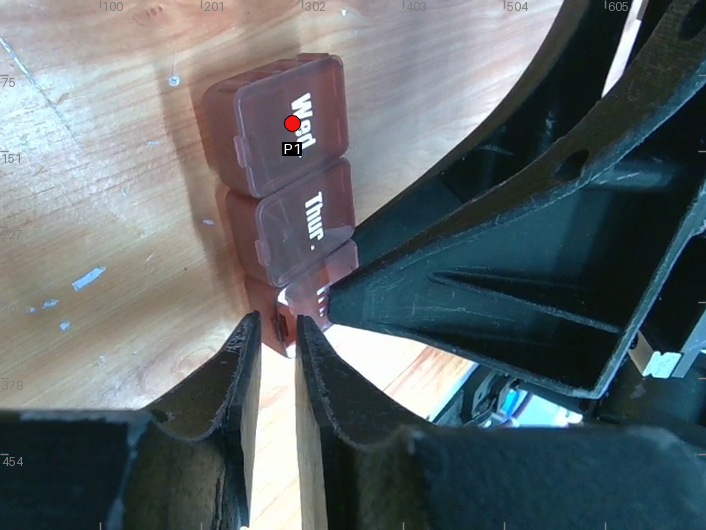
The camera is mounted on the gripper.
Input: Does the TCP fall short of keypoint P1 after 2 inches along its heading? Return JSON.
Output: {"estimate": false}
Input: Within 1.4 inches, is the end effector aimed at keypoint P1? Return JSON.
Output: {"estimate": false}
